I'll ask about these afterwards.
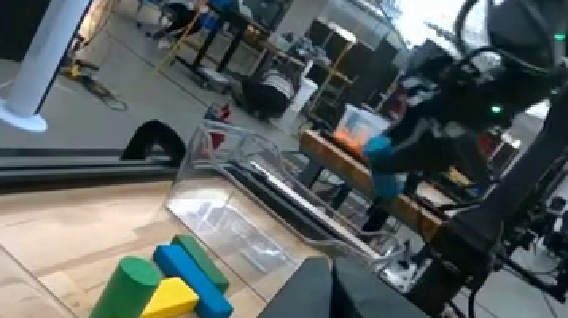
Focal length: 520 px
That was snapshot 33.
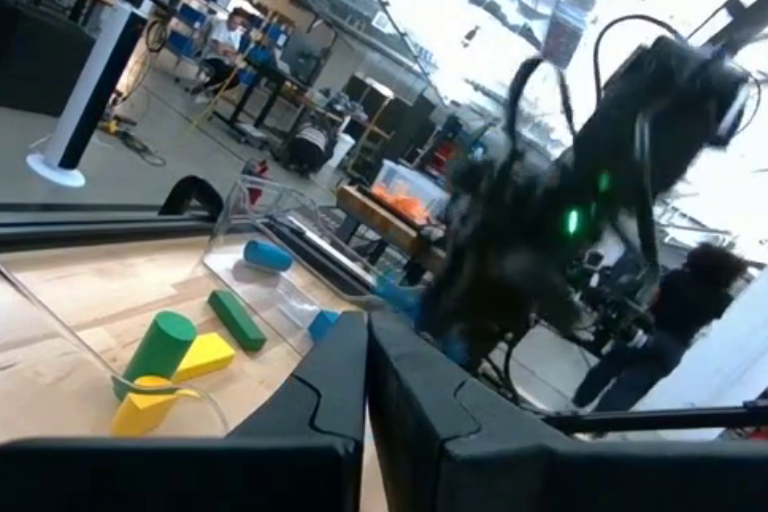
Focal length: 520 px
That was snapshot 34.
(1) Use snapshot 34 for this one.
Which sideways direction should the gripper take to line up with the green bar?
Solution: left
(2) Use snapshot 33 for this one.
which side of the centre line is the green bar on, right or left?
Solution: left
